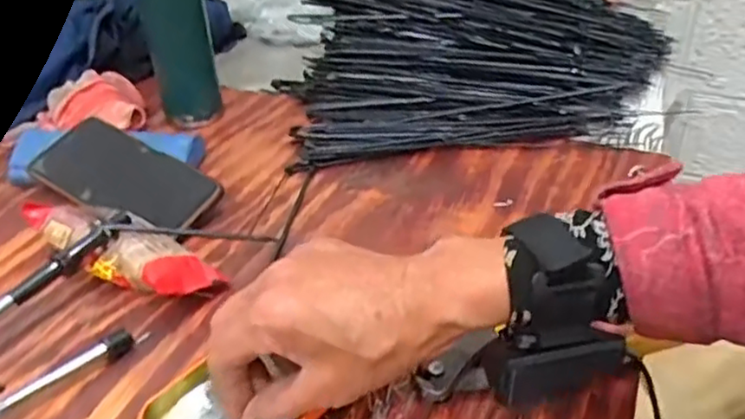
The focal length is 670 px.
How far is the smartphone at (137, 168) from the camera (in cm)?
55.3
